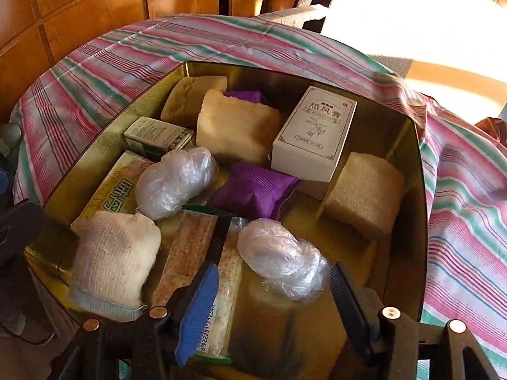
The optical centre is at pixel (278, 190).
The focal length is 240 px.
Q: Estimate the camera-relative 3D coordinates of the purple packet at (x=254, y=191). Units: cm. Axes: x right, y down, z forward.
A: (-1.4, -0.7, 17.3)
